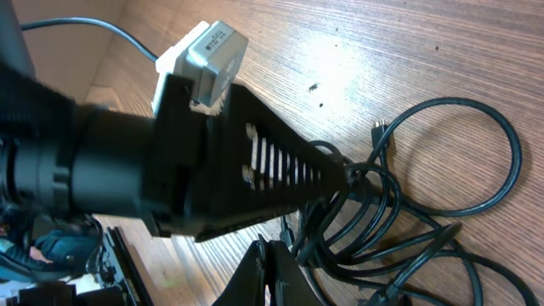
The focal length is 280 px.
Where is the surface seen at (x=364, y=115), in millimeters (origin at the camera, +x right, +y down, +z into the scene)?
(94, -37, 272)

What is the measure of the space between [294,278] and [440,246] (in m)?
0.180

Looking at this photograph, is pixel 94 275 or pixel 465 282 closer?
pixel 465 282

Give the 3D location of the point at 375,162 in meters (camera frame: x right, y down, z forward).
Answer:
(0.098, 0.010, 0.255)

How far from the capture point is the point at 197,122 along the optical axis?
122mm

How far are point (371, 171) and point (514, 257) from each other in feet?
0.375

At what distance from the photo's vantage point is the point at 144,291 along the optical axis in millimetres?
432

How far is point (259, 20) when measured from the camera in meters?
0.382

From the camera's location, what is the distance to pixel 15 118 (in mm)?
118

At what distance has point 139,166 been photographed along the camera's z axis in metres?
0.127

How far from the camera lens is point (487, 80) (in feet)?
0.713

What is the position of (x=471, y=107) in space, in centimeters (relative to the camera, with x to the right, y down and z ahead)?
(16.3, -3.6, 22.0)

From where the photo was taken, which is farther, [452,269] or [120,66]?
[120,66]

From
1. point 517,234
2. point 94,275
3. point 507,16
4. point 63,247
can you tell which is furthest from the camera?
point 63,247

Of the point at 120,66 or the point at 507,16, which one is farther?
the point at 120,66

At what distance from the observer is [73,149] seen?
0.122 metres

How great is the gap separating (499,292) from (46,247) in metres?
2.345

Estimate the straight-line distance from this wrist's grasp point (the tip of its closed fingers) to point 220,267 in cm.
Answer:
28.6

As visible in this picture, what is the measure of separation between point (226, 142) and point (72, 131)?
7.0 centimetres

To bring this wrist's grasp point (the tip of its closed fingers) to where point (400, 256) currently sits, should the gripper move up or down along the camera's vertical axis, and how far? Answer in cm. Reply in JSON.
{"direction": "down", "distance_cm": 5.3}

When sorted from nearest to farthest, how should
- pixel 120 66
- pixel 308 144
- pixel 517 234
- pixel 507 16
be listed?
pixel 308 144
pixel 517 234
pixel 507 16
pixel 120 66

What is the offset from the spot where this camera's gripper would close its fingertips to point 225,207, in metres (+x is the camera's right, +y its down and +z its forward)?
(-0.018, -0.012, 0.018)

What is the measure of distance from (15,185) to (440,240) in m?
0.253

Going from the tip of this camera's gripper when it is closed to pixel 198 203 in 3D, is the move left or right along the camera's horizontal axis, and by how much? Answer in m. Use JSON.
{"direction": "left", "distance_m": 0.028}

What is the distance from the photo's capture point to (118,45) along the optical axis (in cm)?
65.7

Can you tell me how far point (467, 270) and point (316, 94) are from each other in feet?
0.683

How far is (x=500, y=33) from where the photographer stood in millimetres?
217
